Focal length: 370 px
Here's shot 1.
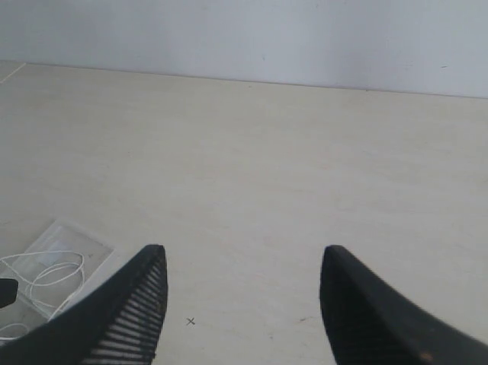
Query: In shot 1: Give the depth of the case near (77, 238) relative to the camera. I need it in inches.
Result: 19.1 inches.
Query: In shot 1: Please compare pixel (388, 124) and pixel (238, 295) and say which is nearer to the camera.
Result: Pixel (238, 295).
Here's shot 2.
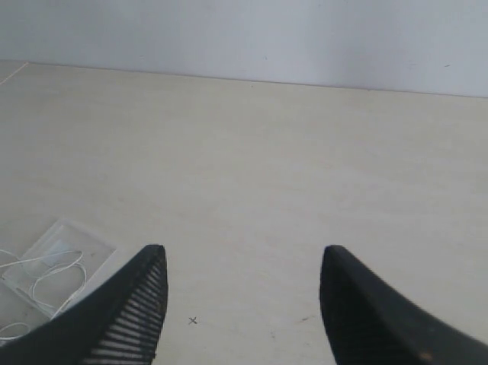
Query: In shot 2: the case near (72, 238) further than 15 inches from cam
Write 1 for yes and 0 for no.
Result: 1
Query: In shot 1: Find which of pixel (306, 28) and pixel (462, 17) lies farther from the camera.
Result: Pixel (306, 28).
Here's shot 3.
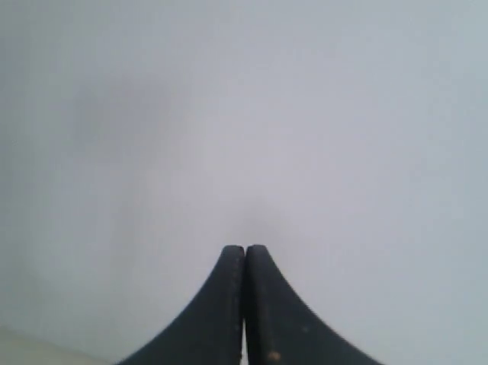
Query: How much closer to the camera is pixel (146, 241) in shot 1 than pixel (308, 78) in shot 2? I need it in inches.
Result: 5.2 inches.
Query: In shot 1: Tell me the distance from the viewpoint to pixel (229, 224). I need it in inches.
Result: 17.9 inches.
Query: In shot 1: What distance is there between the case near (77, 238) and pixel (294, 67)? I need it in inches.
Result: 15.6 inches.
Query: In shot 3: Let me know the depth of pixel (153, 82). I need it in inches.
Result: 22.1 inches.
